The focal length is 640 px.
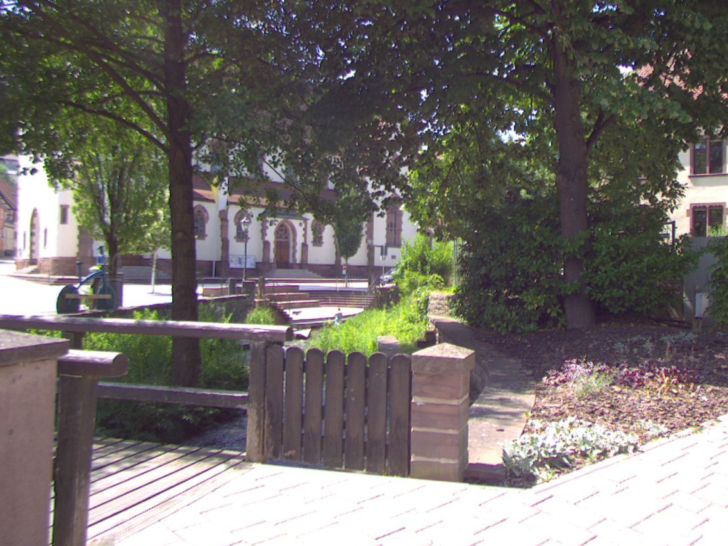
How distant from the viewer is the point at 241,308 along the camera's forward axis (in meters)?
27.8

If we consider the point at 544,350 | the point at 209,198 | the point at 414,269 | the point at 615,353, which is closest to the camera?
the point at 615,353

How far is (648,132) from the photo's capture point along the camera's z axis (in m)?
13.6

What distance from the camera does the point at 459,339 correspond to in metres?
11.3

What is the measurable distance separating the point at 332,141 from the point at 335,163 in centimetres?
299

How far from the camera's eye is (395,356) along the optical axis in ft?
45.2

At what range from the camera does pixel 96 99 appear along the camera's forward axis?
15.4 metres

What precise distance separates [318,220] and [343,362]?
3646 mm

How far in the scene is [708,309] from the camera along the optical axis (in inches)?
386

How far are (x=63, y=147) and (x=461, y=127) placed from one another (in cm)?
969

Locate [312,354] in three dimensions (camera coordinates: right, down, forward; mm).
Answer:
(-1434, 2232, 18431)

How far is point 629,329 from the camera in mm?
9795

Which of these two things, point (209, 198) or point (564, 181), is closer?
point (564, 181)

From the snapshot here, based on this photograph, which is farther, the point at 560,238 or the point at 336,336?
the point at 336,336

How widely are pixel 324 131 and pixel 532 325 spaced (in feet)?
17.6

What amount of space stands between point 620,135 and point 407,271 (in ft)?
27.7

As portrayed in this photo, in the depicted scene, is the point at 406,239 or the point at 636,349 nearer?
the point at 636,349

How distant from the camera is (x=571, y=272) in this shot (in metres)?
11.1

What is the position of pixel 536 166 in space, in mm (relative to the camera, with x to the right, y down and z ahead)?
(4467, -2647, 15999)

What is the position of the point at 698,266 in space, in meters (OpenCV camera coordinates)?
(5.62, -0.09, 10.22)

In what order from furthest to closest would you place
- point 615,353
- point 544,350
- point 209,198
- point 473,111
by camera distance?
point 209,198 > point 473,111 > point 544,350 > point 615,353

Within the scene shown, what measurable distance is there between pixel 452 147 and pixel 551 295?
15.6 feet

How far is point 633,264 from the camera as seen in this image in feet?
33.2
